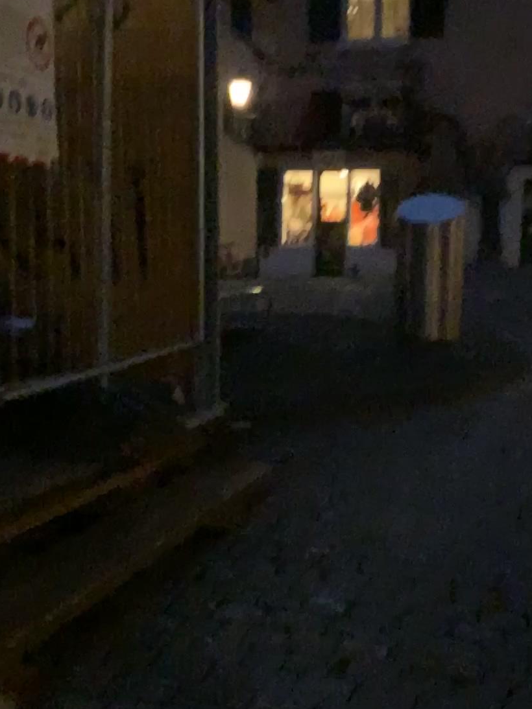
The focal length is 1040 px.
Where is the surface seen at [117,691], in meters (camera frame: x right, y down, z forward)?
(-0.38, 0.86, 2.65)

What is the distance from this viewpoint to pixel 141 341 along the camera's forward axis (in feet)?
12.8

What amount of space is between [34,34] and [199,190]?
57.9 inches

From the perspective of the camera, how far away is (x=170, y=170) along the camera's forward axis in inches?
164

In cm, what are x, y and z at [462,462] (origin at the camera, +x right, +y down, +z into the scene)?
(92, 50, 479)

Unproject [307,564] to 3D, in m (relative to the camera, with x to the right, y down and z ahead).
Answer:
(0.14, 0.73, 3.57)

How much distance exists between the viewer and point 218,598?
10.7 ft

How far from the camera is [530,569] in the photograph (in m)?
3.56

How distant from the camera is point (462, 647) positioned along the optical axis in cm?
296

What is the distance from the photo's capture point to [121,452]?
11.4 ft

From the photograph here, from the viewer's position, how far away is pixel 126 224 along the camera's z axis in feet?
12.2

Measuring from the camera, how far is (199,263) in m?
4.53

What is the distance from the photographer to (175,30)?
13.5 feet
